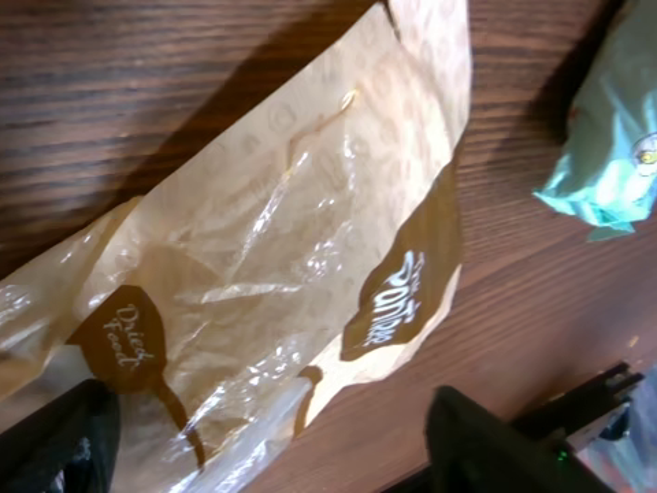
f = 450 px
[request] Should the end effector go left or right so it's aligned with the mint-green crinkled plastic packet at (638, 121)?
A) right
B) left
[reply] A)
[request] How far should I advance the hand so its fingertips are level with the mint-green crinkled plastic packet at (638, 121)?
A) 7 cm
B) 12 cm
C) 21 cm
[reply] A)
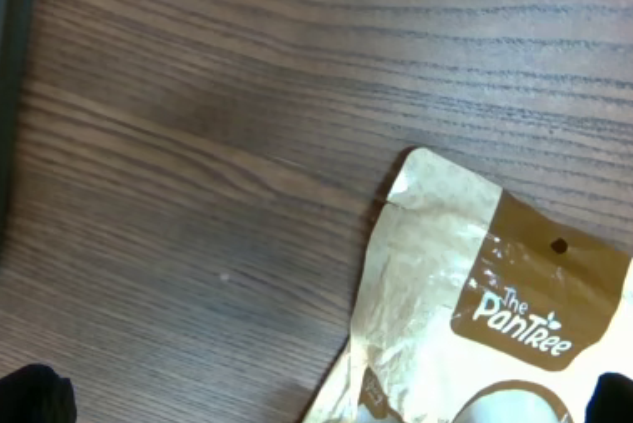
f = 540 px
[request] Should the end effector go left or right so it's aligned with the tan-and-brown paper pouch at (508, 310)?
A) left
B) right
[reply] B)
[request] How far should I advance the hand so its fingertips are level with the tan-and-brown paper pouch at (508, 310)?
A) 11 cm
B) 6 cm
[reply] A)
